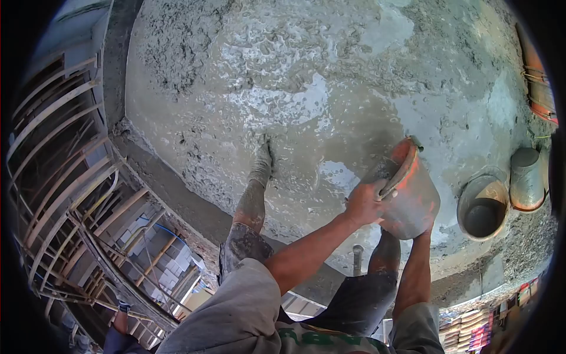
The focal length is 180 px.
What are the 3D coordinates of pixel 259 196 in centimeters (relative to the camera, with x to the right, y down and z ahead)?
(-9.2, 7.2, 65.5)

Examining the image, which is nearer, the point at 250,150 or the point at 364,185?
the point at 364,185

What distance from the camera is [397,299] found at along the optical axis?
292 millimetres

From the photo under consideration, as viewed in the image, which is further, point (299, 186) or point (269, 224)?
point (269, 224)

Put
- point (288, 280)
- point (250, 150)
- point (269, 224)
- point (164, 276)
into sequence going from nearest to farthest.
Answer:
point (288, 280), point (250, 150), point (269, 224), point (164, 276)

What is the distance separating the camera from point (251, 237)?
503 mm

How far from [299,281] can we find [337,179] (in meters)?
0.465

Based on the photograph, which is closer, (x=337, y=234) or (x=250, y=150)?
(x=337, y=234)

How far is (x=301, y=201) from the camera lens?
833 mm

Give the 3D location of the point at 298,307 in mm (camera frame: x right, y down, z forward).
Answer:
(116, 1166, 1315)

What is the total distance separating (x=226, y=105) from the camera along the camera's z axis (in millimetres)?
618

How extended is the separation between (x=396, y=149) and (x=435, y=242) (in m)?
0.641

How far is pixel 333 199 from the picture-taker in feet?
2.470

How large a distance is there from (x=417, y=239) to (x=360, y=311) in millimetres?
247

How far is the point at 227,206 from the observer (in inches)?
36.50

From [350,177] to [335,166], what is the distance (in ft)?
0.238

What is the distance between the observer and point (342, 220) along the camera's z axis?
13.40 inches

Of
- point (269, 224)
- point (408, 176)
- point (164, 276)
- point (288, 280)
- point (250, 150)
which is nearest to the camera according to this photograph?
point (288, 280)

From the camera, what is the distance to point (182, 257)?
6.974 feet

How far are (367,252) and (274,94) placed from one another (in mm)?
864

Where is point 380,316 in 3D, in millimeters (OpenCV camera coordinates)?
(250, 365, 321)

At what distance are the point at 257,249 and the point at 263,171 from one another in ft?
1.036

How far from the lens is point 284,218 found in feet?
3.039
